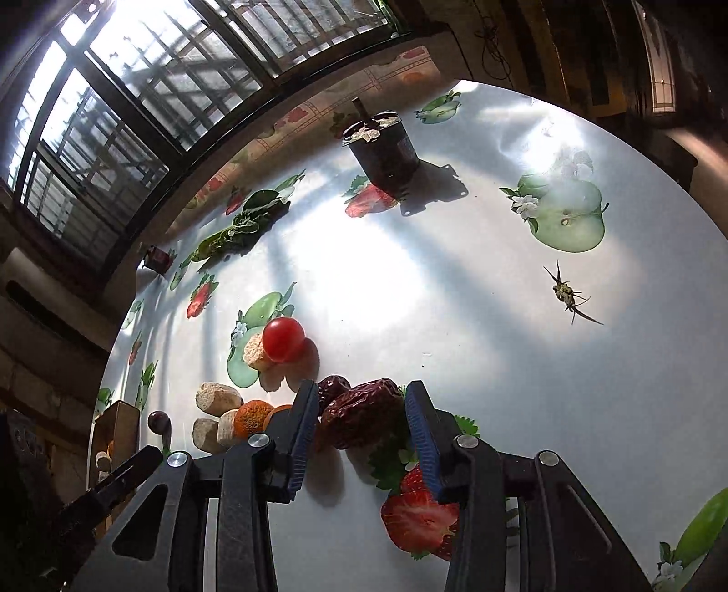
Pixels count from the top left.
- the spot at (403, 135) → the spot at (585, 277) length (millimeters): 197
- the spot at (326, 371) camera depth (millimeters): 174
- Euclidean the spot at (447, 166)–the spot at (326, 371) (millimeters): 208
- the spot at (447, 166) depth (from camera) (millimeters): 225
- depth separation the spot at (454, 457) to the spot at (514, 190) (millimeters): 101
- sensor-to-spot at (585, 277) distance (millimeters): 115
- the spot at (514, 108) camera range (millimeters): 181
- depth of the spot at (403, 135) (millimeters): 219
